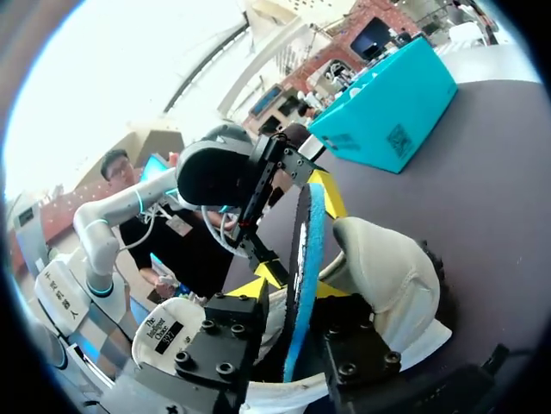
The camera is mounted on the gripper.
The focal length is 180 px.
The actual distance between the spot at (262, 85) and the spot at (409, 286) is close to 758.4 centimetres.
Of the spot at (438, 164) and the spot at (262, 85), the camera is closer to the spot at (438, 164).
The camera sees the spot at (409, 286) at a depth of 7.0 centimetres.
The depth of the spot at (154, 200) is 52.6 centimetres.
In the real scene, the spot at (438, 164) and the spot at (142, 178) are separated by 194.8 centimetres, point to point.
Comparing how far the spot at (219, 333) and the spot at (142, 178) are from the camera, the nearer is the spot at (219, 333).
